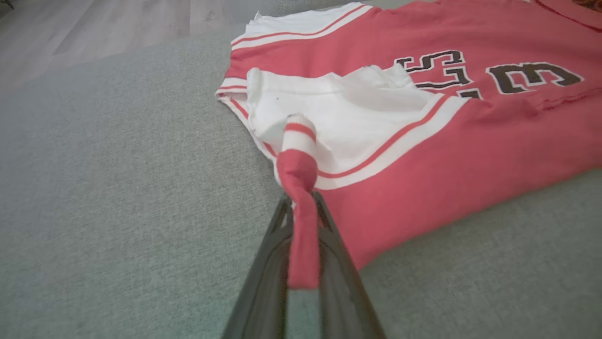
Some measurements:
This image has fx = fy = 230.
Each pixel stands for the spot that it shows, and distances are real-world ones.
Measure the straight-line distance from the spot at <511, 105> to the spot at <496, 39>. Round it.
11 cm or so.

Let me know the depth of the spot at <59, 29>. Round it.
It's roughly 129 cm from the lens.

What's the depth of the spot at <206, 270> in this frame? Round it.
It's 12 cm away.

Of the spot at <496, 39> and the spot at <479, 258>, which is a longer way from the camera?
It would be the spot at <496, 39>.

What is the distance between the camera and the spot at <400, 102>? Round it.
It's about 16 cm away.

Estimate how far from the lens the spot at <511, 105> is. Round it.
Close to 16 cm.

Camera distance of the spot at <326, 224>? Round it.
About 9 cm.

